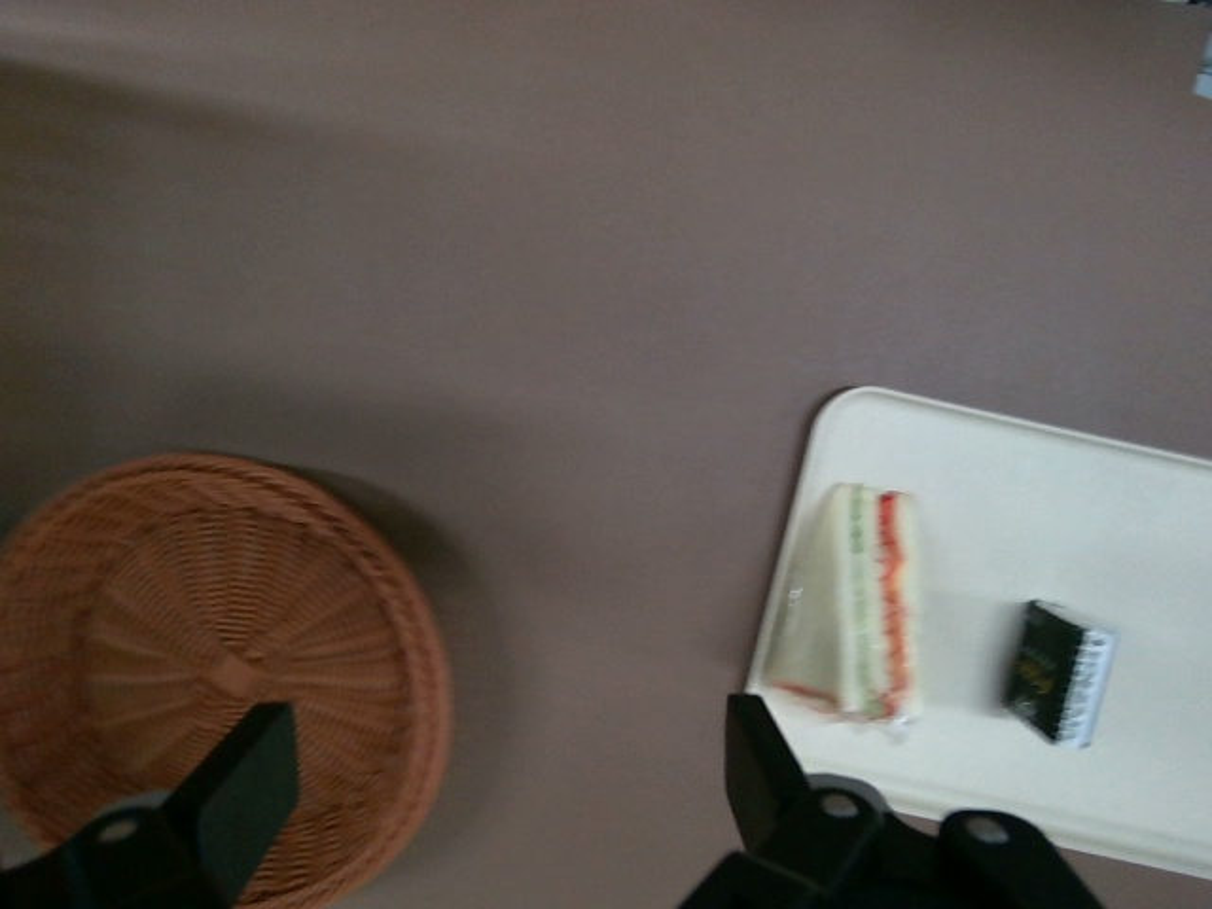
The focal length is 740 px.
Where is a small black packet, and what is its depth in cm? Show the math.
Pixel: (1057, 669)
Endpoints: (1040, 734), (1074, 619)
Size in the image = sqrt((1074 - 1040)^2 + (734 - 619)^2) = 120 px
Real size: about 7.3 cm
Depth = focal length * real size / size in the image = 740 * 7.3 / 120 = 45.0 cm
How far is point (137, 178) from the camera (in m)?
0.452
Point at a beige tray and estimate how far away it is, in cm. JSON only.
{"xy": [1137, 510], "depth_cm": 45.9}
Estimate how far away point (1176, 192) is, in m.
0.438
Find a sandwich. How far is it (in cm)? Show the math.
Pixel: (864, 603)
Endpoints: (834, 715), (890, 490)
Size in the image = sqrt((890 - 834)^2 + (715 - 490)^2) = 232 px
Real size: about 14.5 cm
Depth = focal length * real size / size in the image = 740 * 14.5 / 232 = 46.2 cm
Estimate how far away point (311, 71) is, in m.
0.442
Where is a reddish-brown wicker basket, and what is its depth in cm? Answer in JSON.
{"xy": [188, 654], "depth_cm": 47.1}
